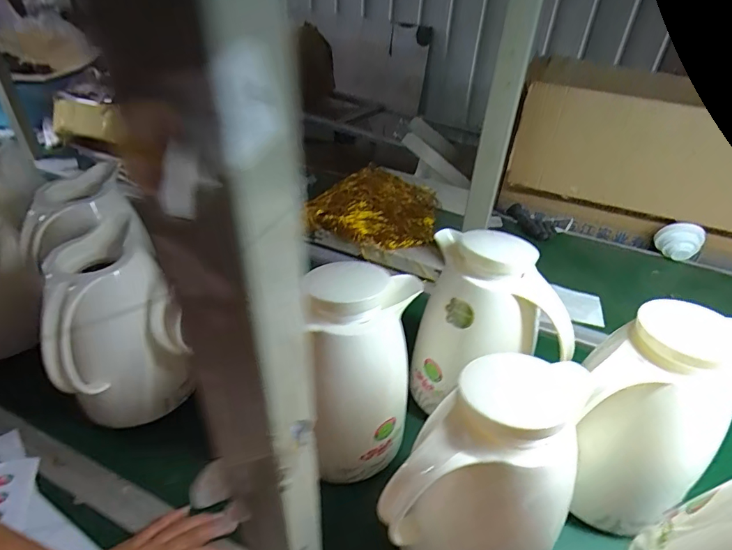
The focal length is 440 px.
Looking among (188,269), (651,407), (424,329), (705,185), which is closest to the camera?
(188,269)

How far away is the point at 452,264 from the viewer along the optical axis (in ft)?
1.799

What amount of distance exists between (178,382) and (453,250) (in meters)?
0.395

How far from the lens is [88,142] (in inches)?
43.99

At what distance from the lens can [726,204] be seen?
3.211ft

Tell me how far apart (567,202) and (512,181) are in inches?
5.52

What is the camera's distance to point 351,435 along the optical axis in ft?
1.668

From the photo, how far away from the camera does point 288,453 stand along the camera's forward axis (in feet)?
0.649

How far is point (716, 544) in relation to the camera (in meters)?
0.293

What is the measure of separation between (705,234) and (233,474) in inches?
42.87

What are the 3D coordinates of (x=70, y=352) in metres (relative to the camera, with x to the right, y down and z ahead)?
(-0.330, 0.087, 0.496)

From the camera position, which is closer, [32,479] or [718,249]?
[32,479]

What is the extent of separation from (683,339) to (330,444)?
38.7cm

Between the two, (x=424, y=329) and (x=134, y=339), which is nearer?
(x=134, y=339)

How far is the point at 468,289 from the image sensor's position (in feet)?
1.721

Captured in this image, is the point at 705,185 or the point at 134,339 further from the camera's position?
the point at 705,185

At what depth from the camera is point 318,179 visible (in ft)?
3.853

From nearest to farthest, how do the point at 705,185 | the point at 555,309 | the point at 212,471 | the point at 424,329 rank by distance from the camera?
the point at 212,471 → the point at 555,309 → the point at 424,329 → the point at 705,185

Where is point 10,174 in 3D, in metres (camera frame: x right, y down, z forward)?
(-0.631, -0.179, 0.789)

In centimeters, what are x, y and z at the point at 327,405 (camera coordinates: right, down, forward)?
(-4.3, 14.6, 49.9)

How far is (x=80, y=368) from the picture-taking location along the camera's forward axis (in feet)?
1.655

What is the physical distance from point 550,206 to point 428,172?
35.1cm

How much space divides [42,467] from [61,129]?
977 mm
